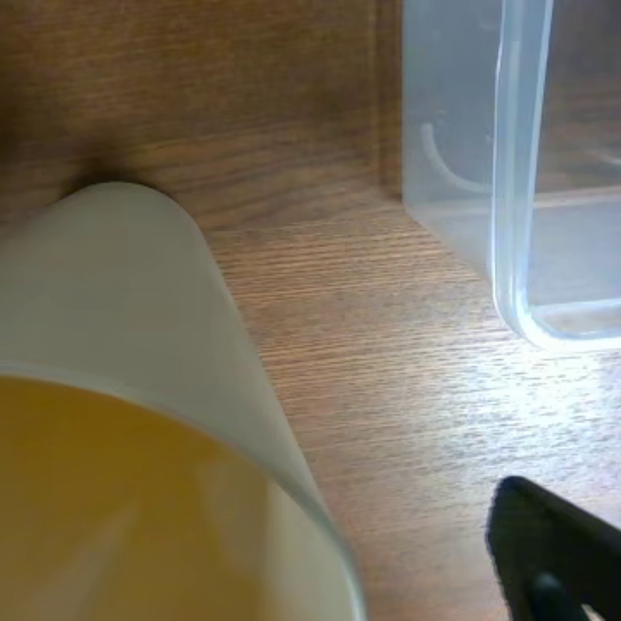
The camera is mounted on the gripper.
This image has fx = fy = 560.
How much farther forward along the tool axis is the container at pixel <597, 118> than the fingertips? Approx. 6 in.
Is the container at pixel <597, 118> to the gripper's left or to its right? Right.
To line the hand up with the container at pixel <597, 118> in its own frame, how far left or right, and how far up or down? 6 in to the right / 2 in up.
